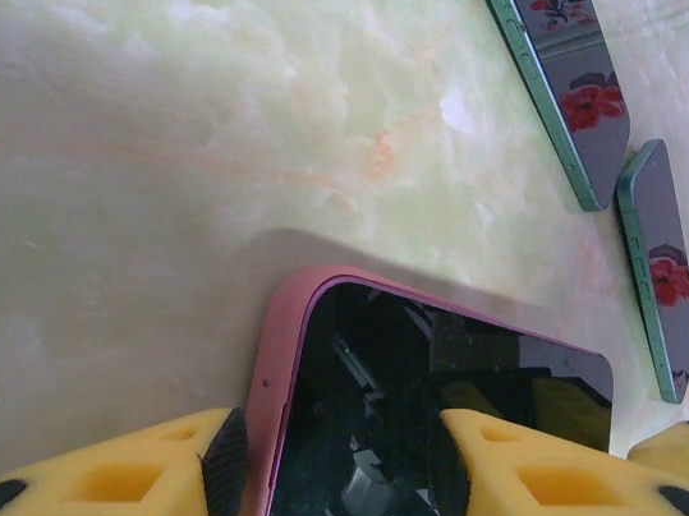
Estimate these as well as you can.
<question>Which is nearest the camera out of point (278, 49) and point (21, 431)? Format: JSON</question>
<answer>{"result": "point (21, 431)"}</answer>
<question>how far away is point (142, 443) from the camera in this shot
(in mm) Format: JSON</question>
<answer>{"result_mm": 74}</answer>
<question>What is the depth value of point (77, 436) in mm? Format: JSON</question>
<answer>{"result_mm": 82}</answer>
<question>I'd like to know the distance between point (278, 49) and point (143, 118). (in mm) Format: JSON</question>
<answer>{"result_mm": 39}</answer>
<question>Work out how far point (302, 460) is from the camera's viewpoint. (in mm) Format: JSON</question>
<answer>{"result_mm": 100}</answer>
<question>Estimate the distance from the camera to point (307, 371). (in mm) Format: JSON</question>
<answer>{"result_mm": 101}</answer>
